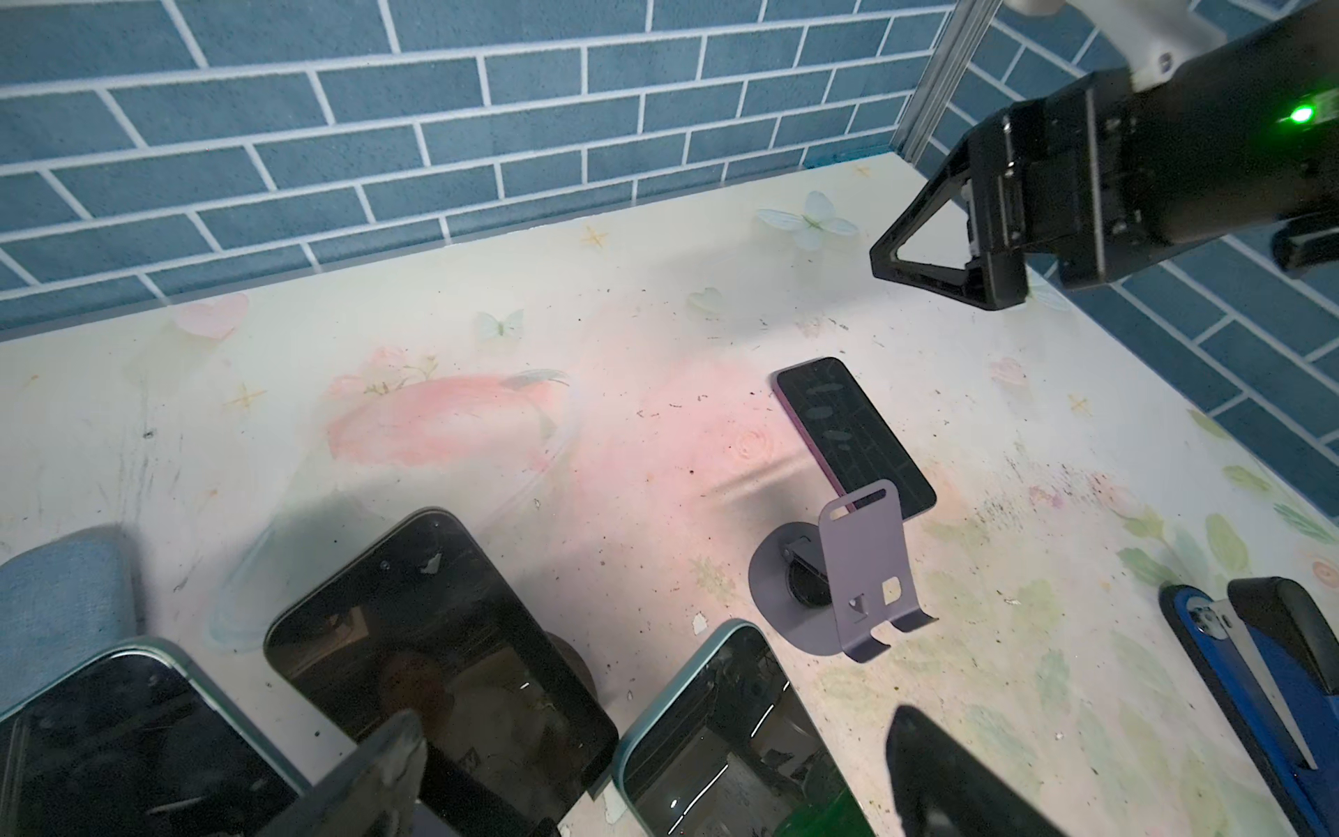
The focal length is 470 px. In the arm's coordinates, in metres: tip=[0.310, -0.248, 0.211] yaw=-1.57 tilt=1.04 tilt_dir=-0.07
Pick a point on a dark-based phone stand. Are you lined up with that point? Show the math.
Dark-based phone stand: pixel (830, 573)
Where the gripper would land if lowered straight down: (621, 750)
Gap right in the image ≈ 0.116 m
Gap up in the image ≈ 0.080 m
Image right, in the arm's axes = (cos(yaw), sin(yaw)) = (cos(-1.57), sin(-1.57)) = (0.001, -1.000)
Image up, in the arm's axes = (-sin(yaw), cos(yaw)) = (1.000, 0.001)
Move = gap right × image right + gap up × image up = 0.116 × (0.001, -1.000) + 0.080 × (1.000, 0.001) = (0.080, -0.116) m
New position = tip + move = (0.310, -0.248) + (0.080, -0.116) = (0.390, -0.364) m
Length of the move = √(0.080² + (-0.116)²) = 0.141 m
Lined up (within 0.02 m)? 0.141 ≥ 0.02, so no
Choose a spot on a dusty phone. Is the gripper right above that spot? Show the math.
Dusty phone: pixel (858, 451)
Where the gripper would land if lowered straight down: (621, 750)
Gap right in the image ≈ 0.193 m
Gap up in the image ≈ 0.198 m
Image right, in the arm's axes = (cos(yaw), sin(yaw)) = (cos(-1.57), sin(-1.57)) = (0.001, -1.000)
Image up, in the arm's axes = (-sin(yaw), cos(yaw)) = (1.000, 0.001)
Move = gap right × image right + gap up × image up = 0.193 × (0.001, -1.000) + 0.198 × (1.000, 0.001) = (0.198, -0.193) m
New position = tip + move = (0.310, -0.248) + (0.198, -0.193) = (0.508, -0.441) m
Length of the move = √(0.198² + (-0.193)²) = 0.277 m
Lined up (within 0.02 m)? 0.277 ≥ 0.02, so no
